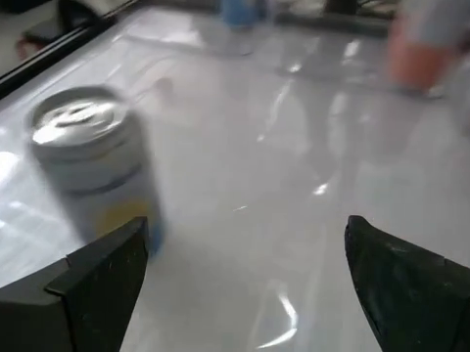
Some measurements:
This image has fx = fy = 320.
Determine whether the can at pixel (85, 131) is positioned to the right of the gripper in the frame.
no
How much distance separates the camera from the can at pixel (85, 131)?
Looks like 6.5 in.
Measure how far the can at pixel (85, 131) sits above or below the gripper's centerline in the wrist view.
Go 0.9 in up.
